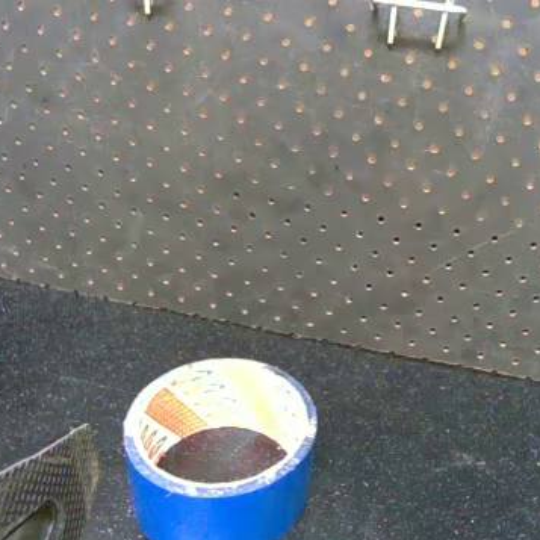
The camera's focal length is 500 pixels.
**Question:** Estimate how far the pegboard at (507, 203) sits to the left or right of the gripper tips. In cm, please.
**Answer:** Looks like 11 cm to the right.

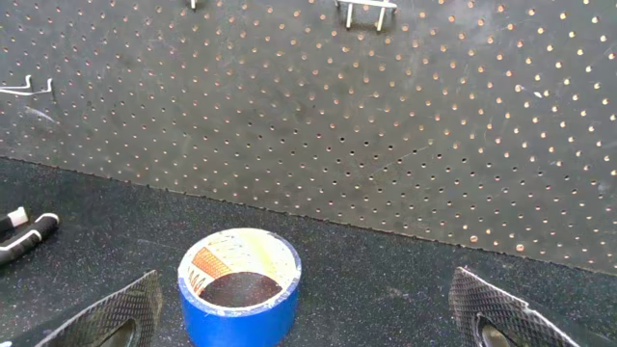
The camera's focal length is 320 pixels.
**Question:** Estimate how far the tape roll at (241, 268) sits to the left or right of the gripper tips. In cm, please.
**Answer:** Looks like 6 cm to the left.

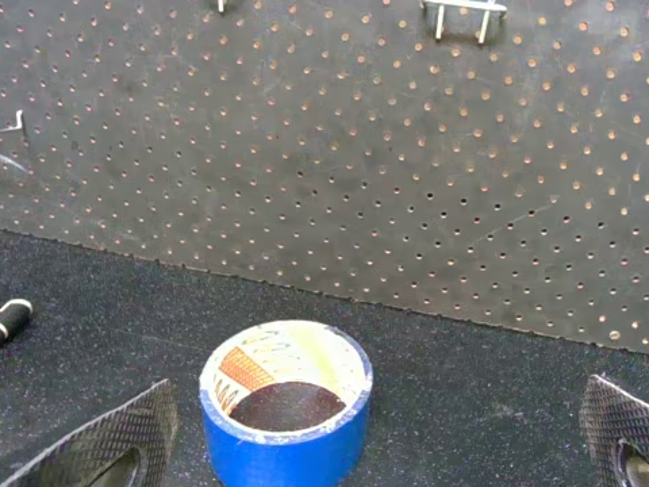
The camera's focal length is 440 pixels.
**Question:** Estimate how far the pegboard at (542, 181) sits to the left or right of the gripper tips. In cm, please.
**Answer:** Looks like 11 cm to the right.

